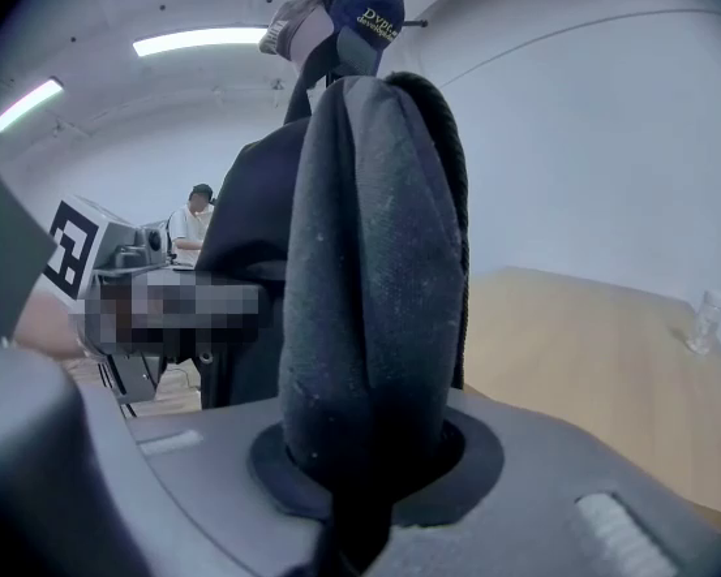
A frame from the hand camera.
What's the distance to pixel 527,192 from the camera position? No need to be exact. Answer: about 0.78 metres
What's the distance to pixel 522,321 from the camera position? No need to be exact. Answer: about 0.56 metres
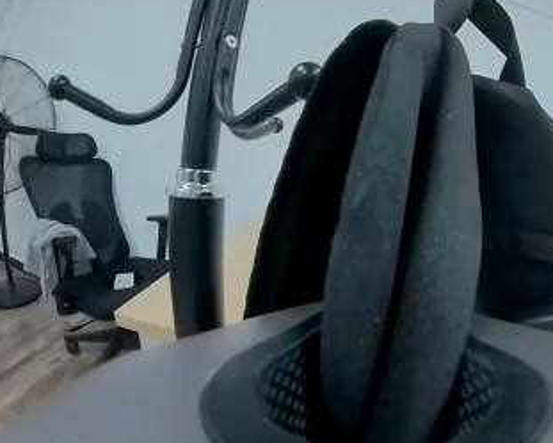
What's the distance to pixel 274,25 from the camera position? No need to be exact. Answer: about 1.17 metres
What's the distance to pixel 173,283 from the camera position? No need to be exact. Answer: about 0.25 metres
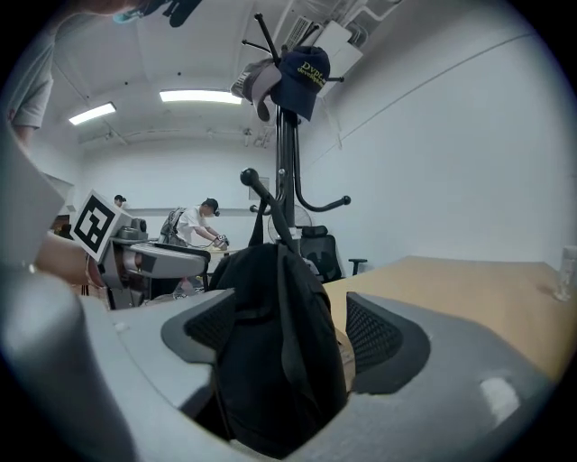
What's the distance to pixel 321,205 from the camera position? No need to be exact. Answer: about 1.96 metres
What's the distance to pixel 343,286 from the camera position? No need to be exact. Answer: about 0.53 metres
